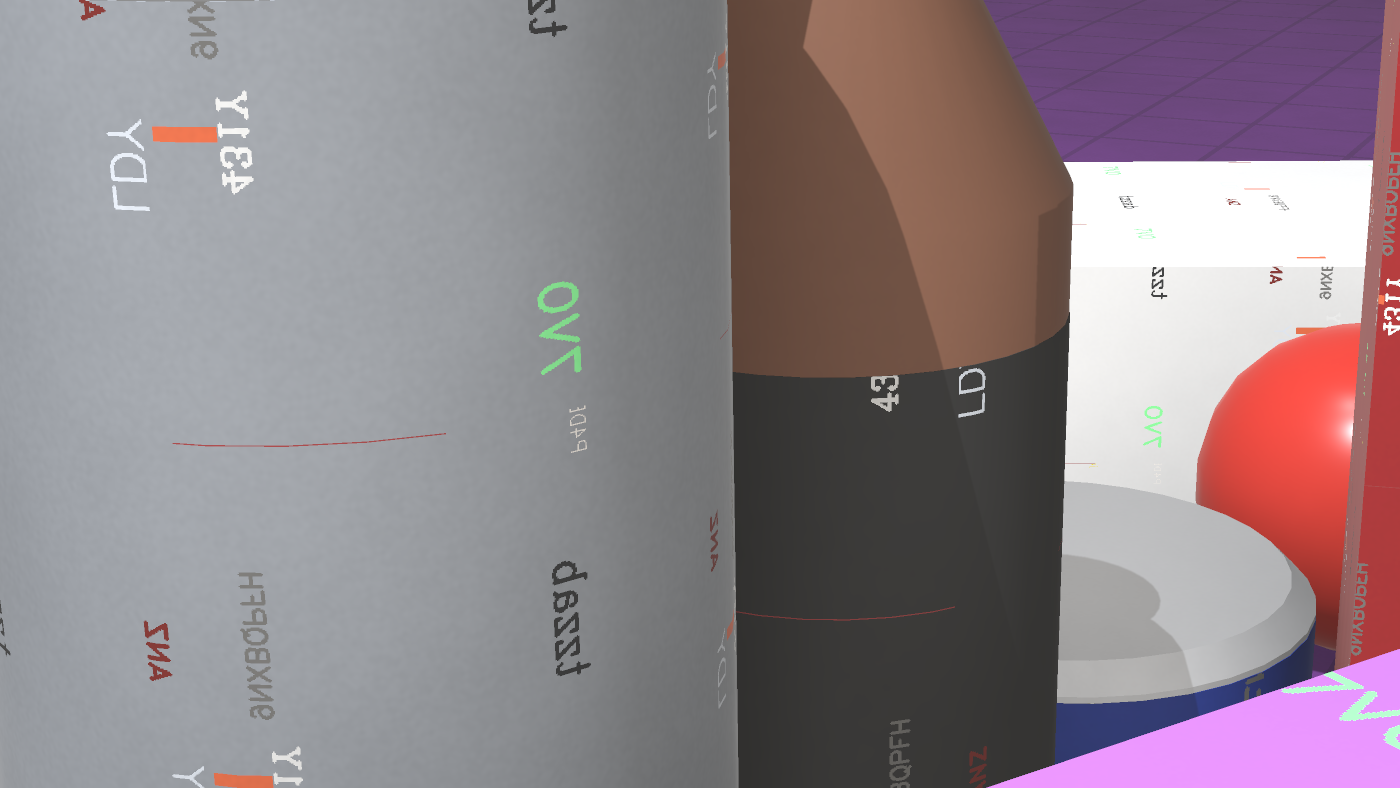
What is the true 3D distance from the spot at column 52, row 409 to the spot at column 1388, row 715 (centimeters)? 14.1 cm
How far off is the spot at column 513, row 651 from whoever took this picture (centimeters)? 19.5 cm
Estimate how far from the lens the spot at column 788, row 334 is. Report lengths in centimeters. 25.1 cm
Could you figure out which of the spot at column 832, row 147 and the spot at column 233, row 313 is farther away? the spot at column 832, row 147
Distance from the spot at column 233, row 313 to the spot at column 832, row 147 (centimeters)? 8.8 cm
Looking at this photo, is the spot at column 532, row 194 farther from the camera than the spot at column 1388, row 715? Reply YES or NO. NO
